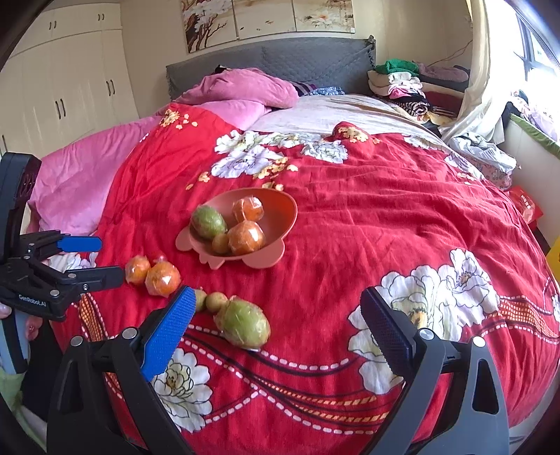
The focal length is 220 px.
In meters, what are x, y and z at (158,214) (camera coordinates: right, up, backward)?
(-0.207, 0.027, -0.334)

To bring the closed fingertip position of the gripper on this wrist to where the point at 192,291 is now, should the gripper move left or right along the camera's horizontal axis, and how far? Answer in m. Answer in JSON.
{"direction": "left", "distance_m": 0.048}

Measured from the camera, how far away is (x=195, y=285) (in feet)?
0.738

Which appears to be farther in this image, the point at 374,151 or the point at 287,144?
the point at 287,144

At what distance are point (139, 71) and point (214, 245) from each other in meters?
2.944

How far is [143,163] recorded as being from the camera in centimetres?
39.7

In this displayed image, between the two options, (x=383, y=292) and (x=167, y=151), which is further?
(x=167, y=151)

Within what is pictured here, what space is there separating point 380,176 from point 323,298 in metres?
0.236

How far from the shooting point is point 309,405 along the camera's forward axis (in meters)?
0.125

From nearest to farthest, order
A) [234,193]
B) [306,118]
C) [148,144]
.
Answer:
1. [234,193]
2. [148,144]
3. [306,118]

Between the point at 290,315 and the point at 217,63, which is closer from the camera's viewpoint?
the point at 290,315

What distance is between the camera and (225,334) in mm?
160

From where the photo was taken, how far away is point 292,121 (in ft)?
2.506

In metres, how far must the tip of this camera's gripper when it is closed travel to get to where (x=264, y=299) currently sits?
0.080

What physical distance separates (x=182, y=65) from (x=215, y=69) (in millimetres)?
471

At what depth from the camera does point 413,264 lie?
0.620 feet

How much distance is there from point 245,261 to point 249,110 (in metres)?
0.738

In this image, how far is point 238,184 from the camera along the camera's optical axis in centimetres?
37.7

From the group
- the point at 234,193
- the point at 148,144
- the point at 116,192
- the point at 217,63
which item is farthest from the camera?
the point at 217,63

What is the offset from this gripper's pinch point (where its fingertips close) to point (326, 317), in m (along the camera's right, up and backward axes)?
(0.042, -0.040, -0.045)

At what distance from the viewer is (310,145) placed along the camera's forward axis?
17.95 inches

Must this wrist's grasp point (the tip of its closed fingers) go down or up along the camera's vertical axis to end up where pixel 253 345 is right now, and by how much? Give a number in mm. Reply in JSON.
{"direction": "down", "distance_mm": 57}

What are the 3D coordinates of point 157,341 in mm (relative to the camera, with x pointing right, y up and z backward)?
(-49, -46, -69)

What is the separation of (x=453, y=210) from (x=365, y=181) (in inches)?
6.01

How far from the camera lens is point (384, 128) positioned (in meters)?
0.640

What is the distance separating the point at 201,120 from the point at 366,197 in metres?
0.482

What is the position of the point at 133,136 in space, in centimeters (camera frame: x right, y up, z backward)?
(-37.6, 24.6, -43.1)
